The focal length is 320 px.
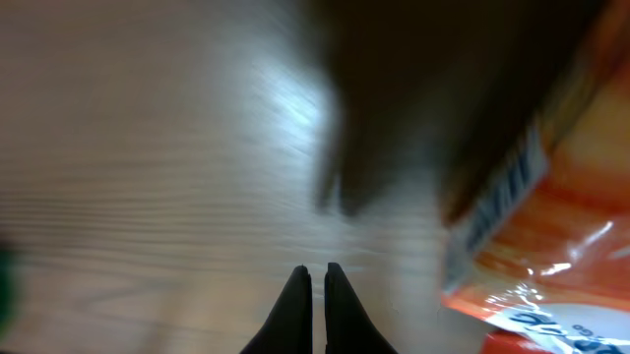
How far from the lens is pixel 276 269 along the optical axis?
0.437 feet

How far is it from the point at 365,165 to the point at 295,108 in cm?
2.5

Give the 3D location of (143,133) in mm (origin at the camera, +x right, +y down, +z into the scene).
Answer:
(-49, -12, 92)

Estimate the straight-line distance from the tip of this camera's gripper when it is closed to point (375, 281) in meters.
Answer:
0.042

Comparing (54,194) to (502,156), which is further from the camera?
(54,194)

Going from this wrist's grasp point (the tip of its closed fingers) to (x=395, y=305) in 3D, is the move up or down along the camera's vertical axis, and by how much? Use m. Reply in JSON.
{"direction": "down", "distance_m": 0.021}

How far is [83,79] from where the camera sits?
0.083m

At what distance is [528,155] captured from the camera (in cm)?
6.9

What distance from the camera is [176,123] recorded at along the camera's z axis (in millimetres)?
88

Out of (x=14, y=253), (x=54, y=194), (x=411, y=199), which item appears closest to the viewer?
(x=411, y=199)

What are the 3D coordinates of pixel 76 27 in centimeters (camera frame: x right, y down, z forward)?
(-5.4, -3.4, 7.3)

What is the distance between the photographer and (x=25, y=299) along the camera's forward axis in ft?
0.715

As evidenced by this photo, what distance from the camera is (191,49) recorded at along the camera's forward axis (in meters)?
0.072

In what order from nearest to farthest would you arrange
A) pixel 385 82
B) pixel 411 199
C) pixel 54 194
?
pixel 385 82, pixel 411 199, pixel 54 194

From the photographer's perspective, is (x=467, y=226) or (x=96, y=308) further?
(x=96, y=308)

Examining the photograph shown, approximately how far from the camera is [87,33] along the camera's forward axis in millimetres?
74

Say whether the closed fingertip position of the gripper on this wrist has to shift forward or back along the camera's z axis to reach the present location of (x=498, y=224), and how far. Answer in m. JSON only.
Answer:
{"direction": "back", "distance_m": 0.018}

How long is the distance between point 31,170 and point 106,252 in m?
0.051

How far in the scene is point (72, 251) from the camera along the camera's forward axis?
155 mm

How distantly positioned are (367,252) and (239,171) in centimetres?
5.4

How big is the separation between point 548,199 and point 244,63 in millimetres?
73

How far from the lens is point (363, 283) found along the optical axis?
0.129m

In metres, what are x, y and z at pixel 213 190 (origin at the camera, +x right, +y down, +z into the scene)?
(-0.032, 0.005, 0.105)

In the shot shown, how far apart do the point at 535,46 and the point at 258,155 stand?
2.69 inches

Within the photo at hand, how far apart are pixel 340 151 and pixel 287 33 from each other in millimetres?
33

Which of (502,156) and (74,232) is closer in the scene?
(502,156)

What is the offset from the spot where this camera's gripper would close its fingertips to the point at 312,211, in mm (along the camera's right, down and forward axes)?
(0, -23, 9)
